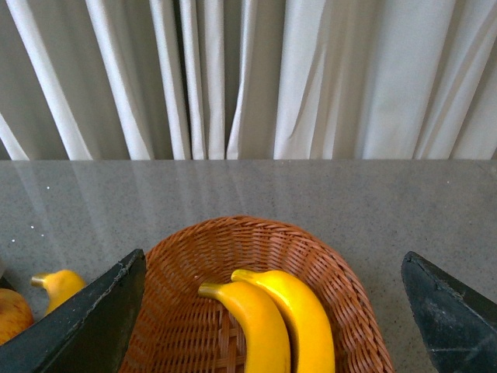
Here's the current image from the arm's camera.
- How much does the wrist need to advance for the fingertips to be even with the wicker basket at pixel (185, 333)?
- ~12.5 centimeters.
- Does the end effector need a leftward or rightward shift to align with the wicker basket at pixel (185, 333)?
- Left.
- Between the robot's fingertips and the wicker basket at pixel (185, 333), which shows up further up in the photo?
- The robot's fingertips.
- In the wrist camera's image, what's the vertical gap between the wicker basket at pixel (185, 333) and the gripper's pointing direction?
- Down 21.9 centimeters.
